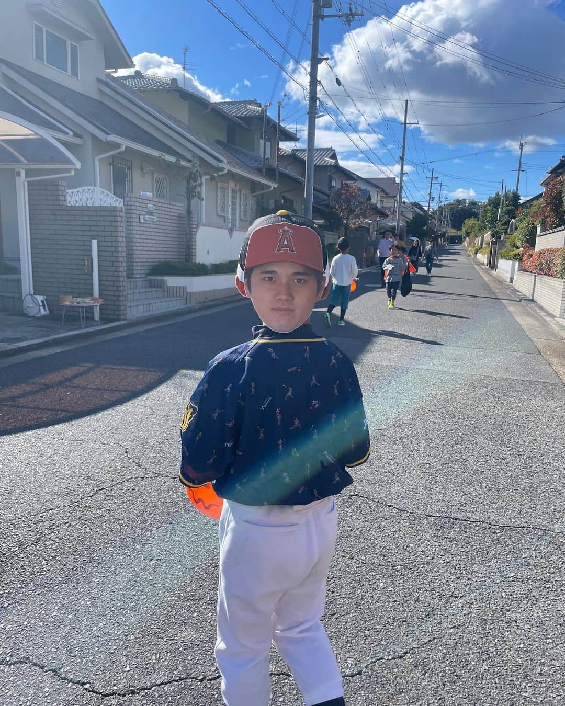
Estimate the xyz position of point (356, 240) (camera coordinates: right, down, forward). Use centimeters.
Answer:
(484, -737, 3553)

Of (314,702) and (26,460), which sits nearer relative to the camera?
(314,702)

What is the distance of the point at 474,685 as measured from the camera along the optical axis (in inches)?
80.4

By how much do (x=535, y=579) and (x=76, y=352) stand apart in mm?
6479

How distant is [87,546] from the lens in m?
2.91

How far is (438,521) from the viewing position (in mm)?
3303

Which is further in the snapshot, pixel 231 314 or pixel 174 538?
pixel 231 314

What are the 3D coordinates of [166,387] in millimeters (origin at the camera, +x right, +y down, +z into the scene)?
(-1282, 383, 5984)

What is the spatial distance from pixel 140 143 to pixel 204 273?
3.75 m

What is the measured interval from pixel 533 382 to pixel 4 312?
8862mm

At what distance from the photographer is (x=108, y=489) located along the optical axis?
11.8 ft

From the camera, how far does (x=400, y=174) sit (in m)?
44.4

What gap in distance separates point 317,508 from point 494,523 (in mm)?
2098

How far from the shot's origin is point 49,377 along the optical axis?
6.26 meters

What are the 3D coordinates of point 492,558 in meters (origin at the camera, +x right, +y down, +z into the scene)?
(1.12, 1.10, 2.91)

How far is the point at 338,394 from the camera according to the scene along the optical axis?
1646mm

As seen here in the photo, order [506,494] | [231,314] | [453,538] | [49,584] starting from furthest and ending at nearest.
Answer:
[231,314] → [506,494] → [453,538] → [49,584]

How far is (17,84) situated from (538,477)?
13.7m

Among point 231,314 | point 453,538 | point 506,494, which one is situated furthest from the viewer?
point 231,314

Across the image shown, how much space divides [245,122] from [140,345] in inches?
875

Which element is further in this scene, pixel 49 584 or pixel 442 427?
pixel 442 427

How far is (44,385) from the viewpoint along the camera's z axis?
5934 millimetres

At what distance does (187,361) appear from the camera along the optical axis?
7.21 metres
